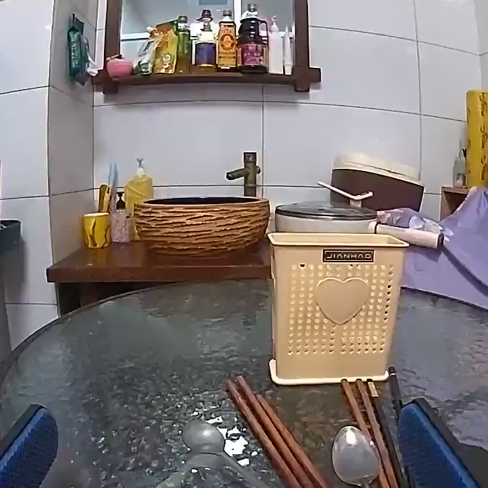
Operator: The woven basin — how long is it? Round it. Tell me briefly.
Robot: That's around 35 centimetres.
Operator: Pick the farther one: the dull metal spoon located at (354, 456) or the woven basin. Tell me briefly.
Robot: The woven basin is farther.
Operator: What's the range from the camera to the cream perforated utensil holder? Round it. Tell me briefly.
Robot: Roughly 42 centimetres from the viewpoint.
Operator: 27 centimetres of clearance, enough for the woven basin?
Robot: yes
